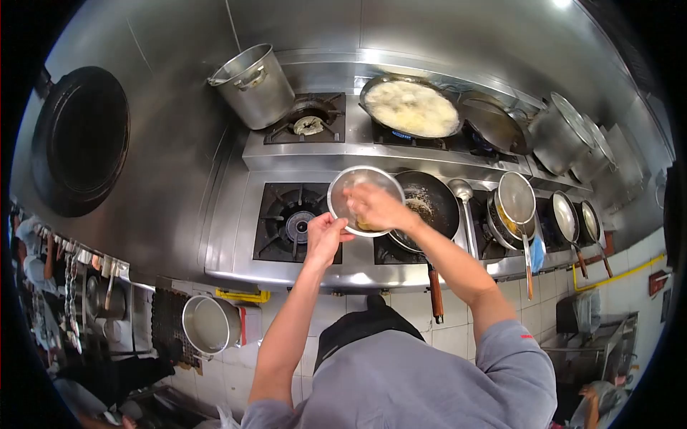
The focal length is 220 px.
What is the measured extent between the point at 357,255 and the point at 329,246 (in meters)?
0.333

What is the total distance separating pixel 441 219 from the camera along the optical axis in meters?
0.734

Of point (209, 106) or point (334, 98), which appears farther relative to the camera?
point (334, 98)

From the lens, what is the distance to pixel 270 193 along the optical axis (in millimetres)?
785

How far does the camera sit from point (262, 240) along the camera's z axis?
709 millimetres

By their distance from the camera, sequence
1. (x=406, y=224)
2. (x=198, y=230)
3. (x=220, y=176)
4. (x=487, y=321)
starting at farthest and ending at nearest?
(x=220, y=176), (x=198, y=230), (x=406, y=224), (x=487, y=321)

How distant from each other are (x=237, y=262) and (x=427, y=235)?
60.9 cm

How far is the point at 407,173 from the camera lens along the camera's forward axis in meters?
0.774

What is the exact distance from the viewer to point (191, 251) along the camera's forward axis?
60.2cm

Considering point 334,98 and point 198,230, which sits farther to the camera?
point 334,98

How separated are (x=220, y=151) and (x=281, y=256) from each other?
493mm

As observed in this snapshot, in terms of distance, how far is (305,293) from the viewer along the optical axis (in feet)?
1.253

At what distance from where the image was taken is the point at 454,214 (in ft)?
2.377

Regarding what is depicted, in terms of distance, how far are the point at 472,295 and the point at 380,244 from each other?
0.384 meters

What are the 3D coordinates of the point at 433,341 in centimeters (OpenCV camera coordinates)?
(60.6, 87.0, 126.0)

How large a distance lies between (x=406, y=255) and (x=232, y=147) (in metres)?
0.814

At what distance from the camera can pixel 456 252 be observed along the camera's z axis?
363mm

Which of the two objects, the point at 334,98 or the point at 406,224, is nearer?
the point at 406,224

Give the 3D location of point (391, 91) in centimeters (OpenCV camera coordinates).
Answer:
(17.7, -49.3, 75.3)

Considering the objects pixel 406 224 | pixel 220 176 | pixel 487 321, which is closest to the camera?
pixel 487 321

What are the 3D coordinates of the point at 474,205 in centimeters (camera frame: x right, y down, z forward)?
(54.9, -4.4, 82.7)

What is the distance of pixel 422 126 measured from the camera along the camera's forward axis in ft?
2.174

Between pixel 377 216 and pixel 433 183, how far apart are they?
0.425 metres
